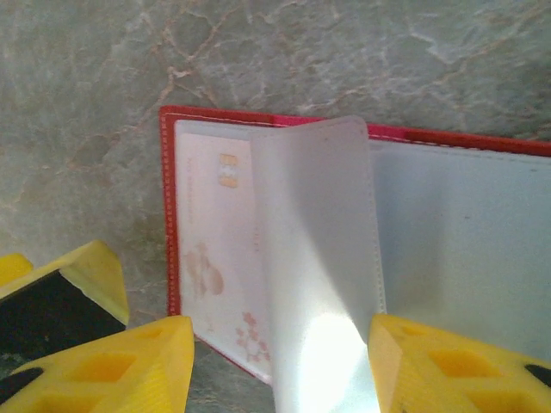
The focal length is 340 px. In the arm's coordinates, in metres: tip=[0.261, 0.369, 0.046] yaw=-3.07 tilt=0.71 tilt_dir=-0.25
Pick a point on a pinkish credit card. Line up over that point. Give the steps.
Pinkish credit card: at (216, 258)
Where the gripper would land: (301, 314)
Offset right in the image ~ -0.051 m
Offset up in the image ~ 0.001 m
Image right, in the arm's axes = (cos(yaw), sin(yaw)) = (cos(-3.07), sin(-3.07)) = (-0.997, -0.072)
Image up, in the arm's axes = (-sin(yaw), cos(yaw)) = (0.072, -0.997)
Move = offset right * image right + offset up * image up = -0.051 * (-0.997, -0.072) + 0.001 * (0.072, -0.997) = (0.051, 0.003) m
Goal = tip + move = (0.261, 0.369) + (0.051, 0.003) = (0.312, 0.372) m
Length of the move = sqrt(0.051**2 + 0.003**2) = 0.051 m
Already lined up (within 0.02 m)? 0.051 >= 0.02, so no
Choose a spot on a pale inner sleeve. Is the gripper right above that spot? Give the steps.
Pale inner sleeve: at (318, 258)
Where the gripper would land: (301, 314)
Offset right in the image ~ 0.003 m
Offset up in the image ~ 0.018 m
Image right, in the arm's axes = (cos(yaw), sin(yaw)) = (cos(-3.07), sin(-3.07)) = (-0.997, -0.072)
Image up, in the arm's axes = (-sin(yaw), cos(yaw)) = (0.072, -0.997)
Move = offset right * image right + offset up * image up = 0.003 * (-0.997, -0.072) + 0.018 * (0.072, -0.997) = (-0.002, -0.018) m
Goal = tip + move = (0.261, 0.369) + (-0.002, -0.018) = (0.259, 0.351) m
Length of the move = sqrt((-0.002)**2 + (-0.018)**2) = 0.018 m
Lined up (within 0.02 m)? 0.018 < 0.02, so yes
